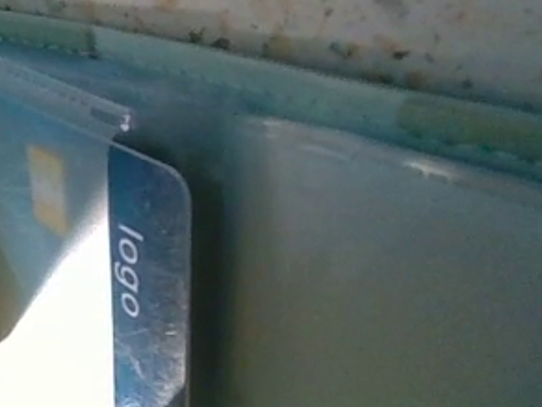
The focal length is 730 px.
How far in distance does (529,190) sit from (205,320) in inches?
1.69

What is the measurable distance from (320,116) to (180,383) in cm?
3.7

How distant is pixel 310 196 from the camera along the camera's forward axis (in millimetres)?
77

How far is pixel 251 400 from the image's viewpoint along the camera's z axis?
9.1cm

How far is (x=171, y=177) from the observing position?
8.0 centimetres

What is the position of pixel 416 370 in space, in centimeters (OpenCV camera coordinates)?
(1.4, 1.7, 7.7)

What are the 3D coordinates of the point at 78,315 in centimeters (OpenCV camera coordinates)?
(-2.9, 1.7, 10.6)

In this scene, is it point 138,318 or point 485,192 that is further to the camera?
point 138,318

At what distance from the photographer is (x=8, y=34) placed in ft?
0.341

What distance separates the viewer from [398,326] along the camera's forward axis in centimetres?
7.6

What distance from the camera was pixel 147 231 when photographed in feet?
0.277

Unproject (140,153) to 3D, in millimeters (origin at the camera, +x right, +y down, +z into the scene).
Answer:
(-16, -6, 88)

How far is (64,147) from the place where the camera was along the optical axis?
96mm

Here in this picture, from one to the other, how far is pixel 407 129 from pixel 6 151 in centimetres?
6.2

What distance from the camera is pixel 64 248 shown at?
103 millimetres

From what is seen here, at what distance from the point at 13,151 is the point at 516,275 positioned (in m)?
0.071

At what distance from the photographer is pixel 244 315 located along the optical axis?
0.287 feet

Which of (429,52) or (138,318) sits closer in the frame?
(429,52)
